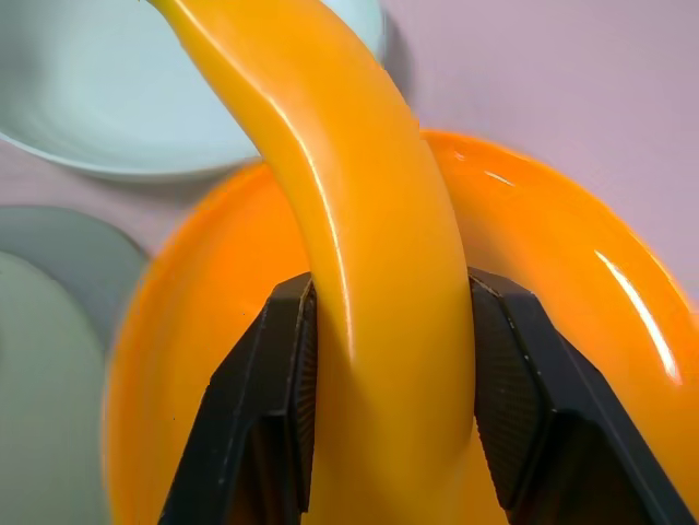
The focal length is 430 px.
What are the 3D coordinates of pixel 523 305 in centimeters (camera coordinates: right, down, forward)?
(3.1, 0.8, 7.3)

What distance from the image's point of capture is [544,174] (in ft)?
0.58

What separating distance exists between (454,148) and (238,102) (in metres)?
0.11

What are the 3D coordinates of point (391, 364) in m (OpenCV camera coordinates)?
(0.008, 0.018, 0.075)

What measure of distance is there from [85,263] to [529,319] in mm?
155

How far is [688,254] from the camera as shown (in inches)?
7.27

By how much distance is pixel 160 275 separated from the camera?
0.14 metres

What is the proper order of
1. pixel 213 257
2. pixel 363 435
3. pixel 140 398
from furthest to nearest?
pixel 213 257 > pixel 140 398 > pixel 363 435

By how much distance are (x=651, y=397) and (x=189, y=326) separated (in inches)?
6.37

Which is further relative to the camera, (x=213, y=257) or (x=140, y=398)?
(x=213, y=257)

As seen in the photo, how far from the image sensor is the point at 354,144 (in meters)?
0.09

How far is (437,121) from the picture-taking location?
0.21 metres

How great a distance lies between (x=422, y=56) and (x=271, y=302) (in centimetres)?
19.9

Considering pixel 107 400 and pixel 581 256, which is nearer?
pixel 107 400

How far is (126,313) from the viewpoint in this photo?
15.1 cm

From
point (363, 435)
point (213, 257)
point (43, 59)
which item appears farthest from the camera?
point (43, 59)

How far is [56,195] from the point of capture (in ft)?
0.57

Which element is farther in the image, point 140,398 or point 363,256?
point 140,398

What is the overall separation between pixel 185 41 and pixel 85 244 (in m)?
0.10

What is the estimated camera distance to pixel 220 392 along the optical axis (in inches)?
2.47

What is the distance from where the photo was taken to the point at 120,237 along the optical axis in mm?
166

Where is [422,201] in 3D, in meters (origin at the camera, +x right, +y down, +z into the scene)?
(0.016, -0.012, 0.086)

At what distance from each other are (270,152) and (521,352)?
0.210 ft
